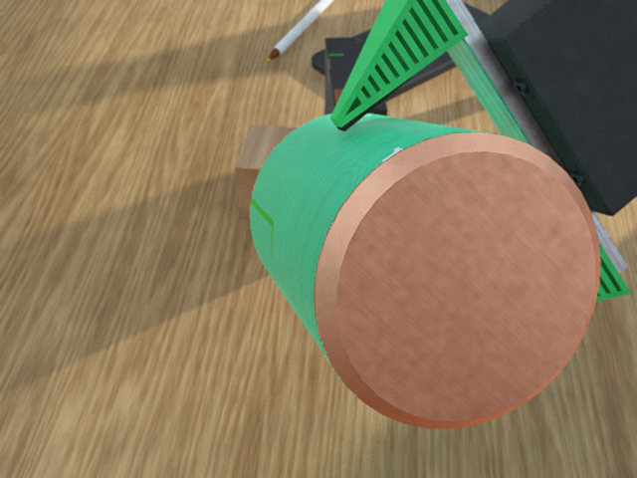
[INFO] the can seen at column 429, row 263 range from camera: 0.171 meters
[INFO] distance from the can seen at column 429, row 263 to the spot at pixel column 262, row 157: 0.253 meters
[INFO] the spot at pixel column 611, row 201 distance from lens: 0.224 meters
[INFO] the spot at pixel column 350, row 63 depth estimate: 0.406 meters
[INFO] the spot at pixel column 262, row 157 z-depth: 0.413 meters
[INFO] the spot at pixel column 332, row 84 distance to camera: 0.391 meters
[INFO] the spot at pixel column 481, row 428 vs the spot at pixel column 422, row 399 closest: The spot at pixel column 422, row 399
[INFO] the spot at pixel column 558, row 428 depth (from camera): 0.337 meters
